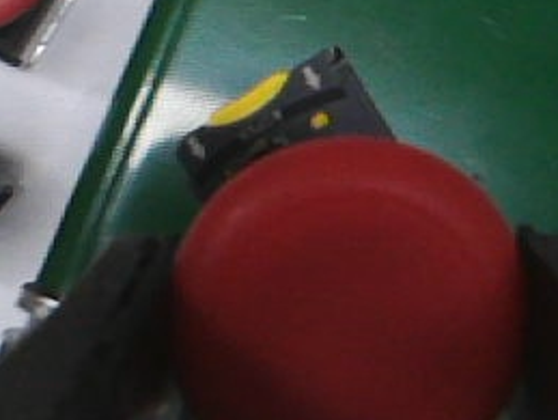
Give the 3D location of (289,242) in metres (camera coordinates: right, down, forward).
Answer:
(0.001, 0.003, 0.111)

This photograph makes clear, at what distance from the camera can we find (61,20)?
1.049ft

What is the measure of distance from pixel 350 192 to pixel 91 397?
0.04m

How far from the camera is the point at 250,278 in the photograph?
4.39 inches

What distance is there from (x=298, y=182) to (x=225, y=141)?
5.5cm

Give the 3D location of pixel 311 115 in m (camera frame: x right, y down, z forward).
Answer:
(0.005, -0.014, 0.161)

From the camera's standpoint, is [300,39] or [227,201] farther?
[300,39]

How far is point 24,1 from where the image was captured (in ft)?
0.81

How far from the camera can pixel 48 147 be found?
32.2 centimetres

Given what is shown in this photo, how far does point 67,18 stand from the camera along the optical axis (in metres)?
0.32

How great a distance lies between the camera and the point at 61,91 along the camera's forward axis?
0.32m

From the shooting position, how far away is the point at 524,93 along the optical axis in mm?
263

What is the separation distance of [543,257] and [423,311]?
1.4cm

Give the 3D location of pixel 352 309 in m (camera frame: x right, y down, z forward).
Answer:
(0.008, 0.010, 0.111)

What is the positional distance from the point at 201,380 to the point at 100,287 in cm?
1.5

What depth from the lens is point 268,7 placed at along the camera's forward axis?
25.7 cm

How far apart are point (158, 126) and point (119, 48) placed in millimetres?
75

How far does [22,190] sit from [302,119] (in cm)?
18.0

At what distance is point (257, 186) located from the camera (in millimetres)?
112
